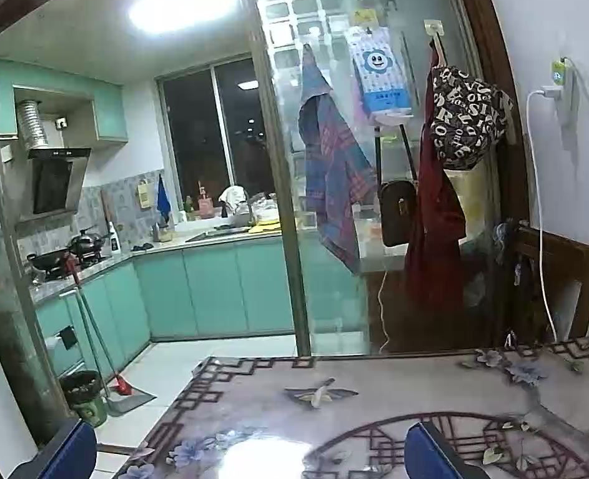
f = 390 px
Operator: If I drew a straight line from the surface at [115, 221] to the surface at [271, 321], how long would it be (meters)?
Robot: about 1.756 meters
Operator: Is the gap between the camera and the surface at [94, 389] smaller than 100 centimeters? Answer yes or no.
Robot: no
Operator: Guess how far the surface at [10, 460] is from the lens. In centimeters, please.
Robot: about 124.5 centimeters
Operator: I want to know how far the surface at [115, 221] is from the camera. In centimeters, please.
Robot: about 330.5 centimeters
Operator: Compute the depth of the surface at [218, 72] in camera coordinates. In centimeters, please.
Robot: about 315.4 centimeters
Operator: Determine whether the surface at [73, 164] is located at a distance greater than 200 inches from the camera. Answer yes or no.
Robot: no
